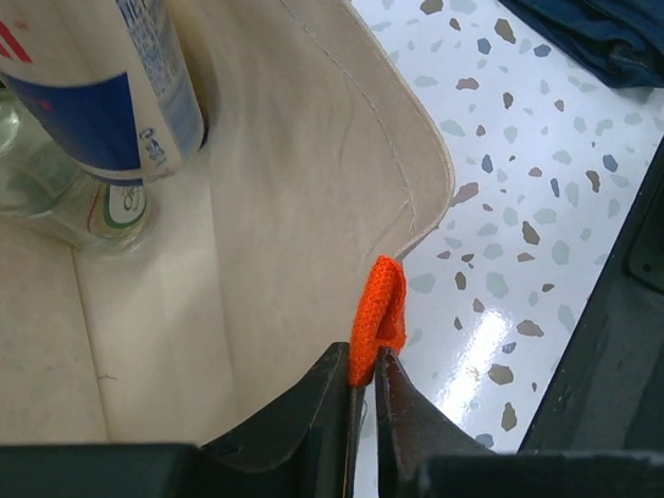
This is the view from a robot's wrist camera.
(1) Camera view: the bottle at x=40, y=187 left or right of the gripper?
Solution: Left, I think.
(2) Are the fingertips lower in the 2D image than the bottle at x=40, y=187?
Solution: Yes.
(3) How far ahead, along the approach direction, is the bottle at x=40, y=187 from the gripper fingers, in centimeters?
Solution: The bottle at x=40, y=187 is 11.2 cm ahead.
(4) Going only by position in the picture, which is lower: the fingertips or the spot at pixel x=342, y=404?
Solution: In the picture, the spot at pixel x=342, y=404 appears lower than the fingertips.
